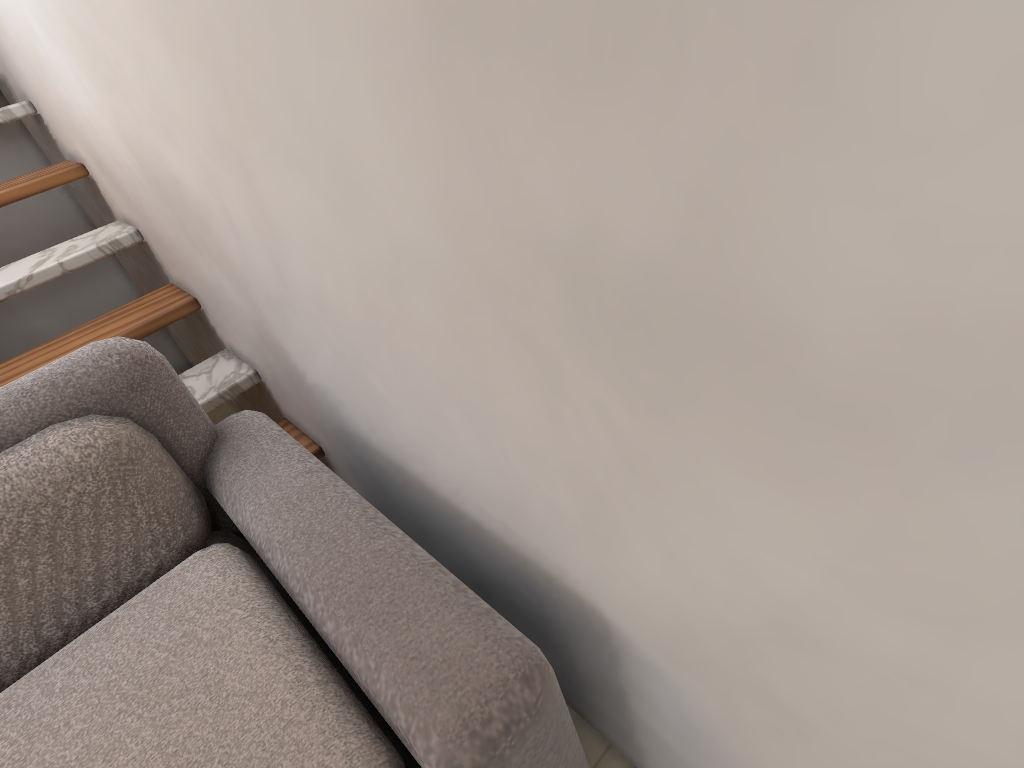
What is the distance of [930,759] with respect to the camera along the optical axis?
41.6 cm

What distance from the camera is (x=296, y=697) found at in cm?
67.0

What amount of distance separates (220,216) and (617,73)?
2.848 feet

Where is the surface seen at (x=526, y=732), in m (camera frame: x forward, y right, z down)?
(0.608, 0.016, 0.380)

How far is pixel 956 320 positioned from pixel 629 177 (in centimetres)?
17.0

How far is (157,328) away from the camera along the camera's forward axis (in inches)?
60.56

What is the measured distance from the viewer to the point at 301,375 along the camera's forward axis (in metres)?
1.192

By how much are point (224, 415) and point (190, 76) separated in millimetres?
1946

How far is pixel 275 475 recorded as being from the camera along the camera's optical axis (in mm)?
977

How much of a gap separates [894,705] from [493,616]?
419 mm

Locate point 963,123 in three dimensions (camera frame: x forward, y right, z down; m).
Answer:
(0.200, 0.162, -0.093)

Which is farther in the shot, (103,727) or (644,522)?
(103,727)

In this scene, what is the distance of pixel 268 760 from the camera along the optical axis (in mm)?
617

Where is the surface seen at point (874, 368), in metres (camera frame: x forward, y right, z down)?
(0.275, 0.179, -0.008)

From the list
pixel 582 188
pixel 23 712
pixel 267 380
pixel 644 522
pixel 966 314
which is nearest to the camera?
pixel 966 314

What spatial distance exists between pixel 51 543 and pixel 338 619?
49.8 centimetres

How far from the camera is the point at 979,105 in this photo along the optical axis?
194 mm

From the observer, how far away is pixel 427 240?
1.670ft

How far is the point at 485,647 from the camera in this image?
2.113 ft

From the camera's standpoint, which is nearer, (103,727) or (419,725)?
(419,725)

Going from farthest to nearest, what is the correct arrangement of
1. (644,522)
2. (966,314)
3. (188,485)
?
(188,485) > (644,522) > (966,314)

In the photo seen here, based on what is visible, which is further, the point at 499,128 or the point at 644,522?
the point at 644,522

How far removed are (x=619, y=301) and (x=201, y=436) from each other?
0.969 meters
